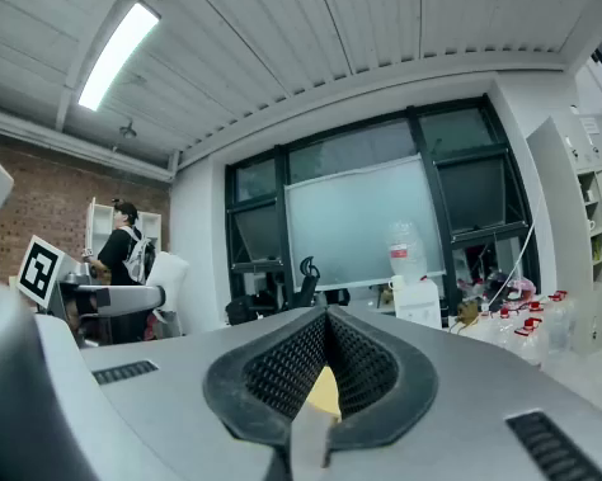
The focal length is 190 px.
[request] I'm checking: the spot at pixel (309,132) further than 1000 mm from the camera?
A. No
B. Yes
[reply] B.
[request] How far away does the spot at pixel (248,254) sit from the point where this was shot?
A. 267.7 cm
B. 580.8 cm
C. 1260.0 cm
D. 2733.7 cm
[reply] A.
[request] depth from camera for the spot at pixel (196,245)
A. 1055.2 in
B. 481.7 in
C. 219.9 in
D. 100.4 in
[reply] D.
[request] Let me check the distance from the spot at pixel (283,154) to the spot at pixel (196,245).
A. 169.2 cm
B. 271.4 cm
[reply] A.
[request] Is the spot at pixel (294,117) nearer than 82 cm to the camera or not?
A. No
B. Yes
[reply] A.
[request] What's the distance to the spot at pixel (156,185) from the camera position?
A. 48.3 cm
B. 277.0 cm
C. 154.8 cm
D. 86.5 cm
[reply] B.
